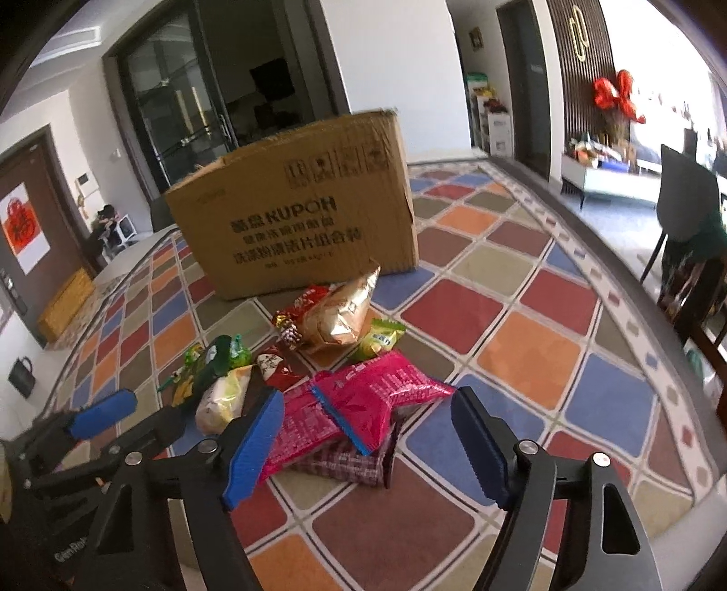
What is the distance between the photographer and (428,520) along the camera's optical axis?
115 millimetres

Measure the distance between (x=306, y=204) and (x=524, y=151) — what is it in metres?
3.652

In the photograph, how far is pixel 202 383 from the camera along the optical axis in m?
0.183

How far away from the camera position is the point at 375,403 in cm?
14.4

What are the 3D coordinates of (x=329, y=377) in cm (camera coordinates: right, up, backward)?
(-2.3, -3.9, -16.8)

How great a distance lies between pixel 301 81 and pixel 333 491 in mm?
1823

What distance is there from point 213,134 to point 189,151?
235 mm

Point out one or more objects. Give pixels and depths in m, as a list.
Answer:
- box (301,222): 0.231 m
- golden-brown bag (341,313): 0.191 m
- pink packets (376,391): 0.148 m

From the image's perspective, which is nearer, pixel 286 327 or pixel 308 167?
pixel 308 167

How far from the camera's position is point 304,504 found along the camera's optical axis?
5.32 inches

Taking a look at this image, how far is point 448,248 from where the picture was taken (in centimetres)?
29.2

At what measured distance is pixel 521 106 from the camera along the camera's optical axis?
7.390 ft

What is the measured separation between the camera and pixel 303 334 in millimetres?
218

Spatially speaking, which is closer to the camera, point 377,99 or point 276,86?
point 377,99

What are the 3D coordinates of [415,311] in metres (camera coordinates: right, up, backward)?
(0.040, 0.001, -0.234)

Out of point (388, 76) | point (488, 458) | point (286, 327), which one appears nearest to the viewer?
point (488, 458)

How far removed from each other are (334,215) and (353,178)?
0.122 ft

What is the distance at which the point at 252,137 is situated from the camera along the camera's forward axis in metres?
2.904
